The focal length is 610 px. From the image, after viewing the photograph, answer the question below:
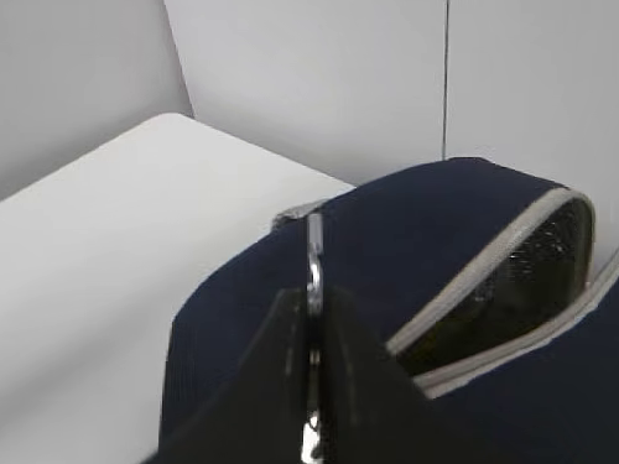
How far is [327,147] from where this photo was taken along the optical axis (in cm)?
70.5

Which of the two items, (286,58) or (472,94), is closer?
(472,94)

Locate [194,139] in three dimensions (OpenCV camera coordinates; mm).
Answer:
(-146, -118, 771)

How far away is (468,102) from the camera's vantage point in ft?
1.71

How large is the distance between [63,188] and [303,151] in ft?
0.94

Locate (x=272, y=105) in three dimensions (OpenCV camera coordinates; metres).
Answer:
(-0.045, -0.155, 0.738)

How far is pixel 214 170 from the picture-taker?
0.71 metres

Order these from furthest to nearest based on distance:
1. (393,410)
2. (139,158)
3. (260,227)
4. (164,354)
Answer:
(139,158) → (260,227) → (164,354) → (393,410)

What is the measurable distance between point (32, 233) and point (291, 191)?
279 millimetres

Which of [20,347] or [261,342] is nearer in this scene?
[261,342]

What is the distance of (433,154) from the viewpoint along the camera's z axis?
588 mm

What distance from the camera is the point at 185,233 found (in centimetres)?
62.2

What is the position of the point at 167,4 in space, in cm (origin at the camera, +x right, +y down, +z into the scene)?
(-18.4, -29.5, 78.0)

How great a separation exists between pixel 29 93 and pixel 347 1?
1.301 ft

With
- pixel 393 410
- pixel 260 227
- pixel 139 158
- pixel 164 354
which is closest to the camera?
pixel 393 410

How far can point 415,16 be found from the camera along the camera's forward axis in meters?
0.51

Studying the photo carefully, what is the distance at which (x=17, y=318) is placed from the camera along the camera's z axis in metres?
0.56

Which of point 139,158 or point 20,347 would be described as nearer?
point 20,347

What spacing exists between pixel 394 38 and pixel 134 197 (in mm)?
338

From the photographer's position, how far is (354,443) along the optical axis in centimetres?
7.0

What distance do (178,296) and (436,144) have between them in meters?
0.28

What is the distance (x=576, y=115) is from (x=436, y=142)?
0.14 metres

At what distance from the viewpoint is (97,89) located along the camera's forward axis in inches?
30.55
